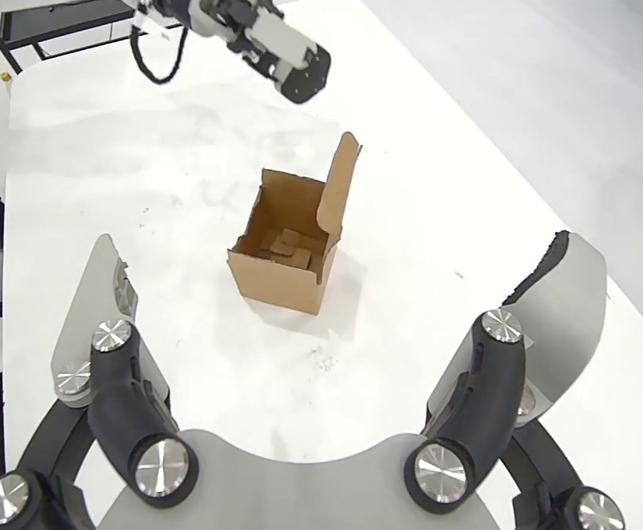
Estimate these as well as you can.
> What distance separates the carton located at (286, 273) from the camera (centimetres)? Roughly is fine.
About 32 cm
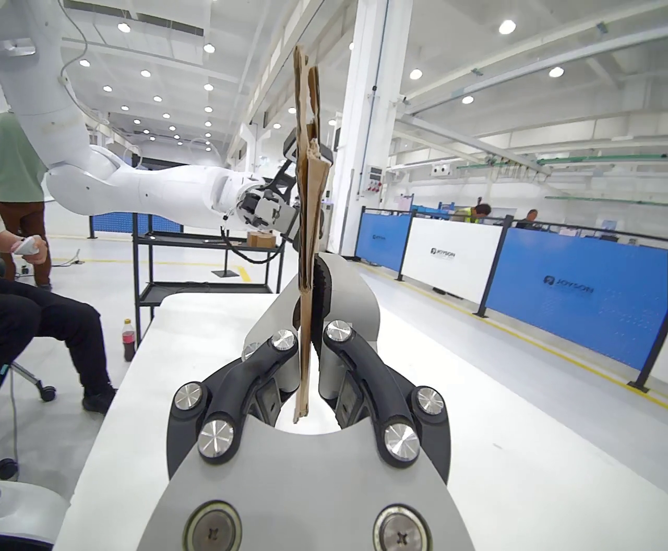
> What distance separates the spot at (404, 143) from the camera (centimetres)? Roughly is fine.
About 616 cm
